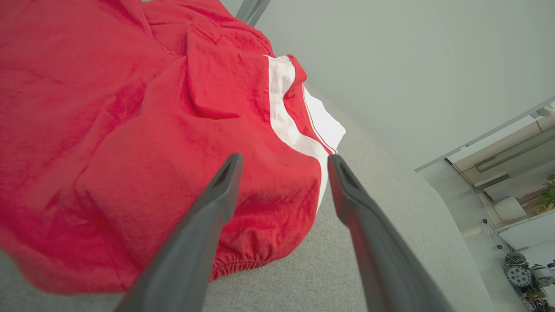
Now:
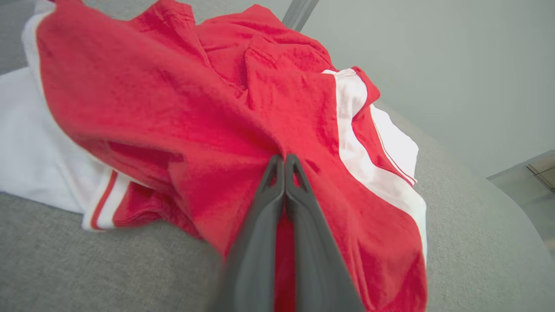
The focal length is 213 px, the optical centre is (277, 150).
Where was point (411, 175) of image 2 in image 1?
[332, 147]
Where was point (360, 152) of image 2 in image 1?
[289, 122]
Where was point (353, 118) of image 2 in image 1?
[284, 95]
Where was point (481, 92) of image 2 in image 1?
[406, 94]
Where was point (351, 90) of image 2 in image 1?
[281, 70]
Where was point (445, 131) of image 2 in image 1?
[379, 127]
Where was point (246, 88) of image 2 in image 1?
[184, 56]
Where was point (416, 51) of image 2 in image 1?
[354, 55]
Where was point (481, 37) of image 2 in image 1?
[405, 46]
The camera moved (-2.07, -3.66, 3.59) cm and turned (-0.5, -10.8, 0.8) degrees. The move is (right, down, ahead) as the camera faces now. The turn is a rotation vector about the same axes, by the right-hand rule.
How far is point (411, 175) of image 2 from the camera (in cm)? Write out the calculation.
Match in image 1: (332, 147)
Lens distortion: small
With the camera's turn undone = (332, 147) rotated by (0.5, 10.8, -0.8) degrees = (378, 144)
Shift in x = 378 - 411 = -33 px
Pixels from centre = 378 - 277 = 101 px
Depth = (focal length · move right - pixels from centre · move ahead) / shift = (213 · (-2.07) - 101 · 3.59) / (-33) = (-440.91 - 362.59) / (-33) = -803.5 / (-33) = 24.3 cm
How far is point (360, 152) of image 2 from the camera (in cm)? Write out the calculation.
Match in image 1: (289, 122)
Lens distortion: small
With the camera's turn undone = (289, 122) rotated by (0.5, 10.8, -0.8) degrees = (330, 119)
Shift in y = 119 - 152 = -33 px
Pixels from centre = 119 - 150 = -31 px
Depth = (focal length · move down - pixels from centre · move ahead) / shift = (213 · (-3.66) - (-31) · 3.59) / (-33) = (-779.58 - (-111.29)) / (-33) = -668.29 / (-33) = 20.3 cm
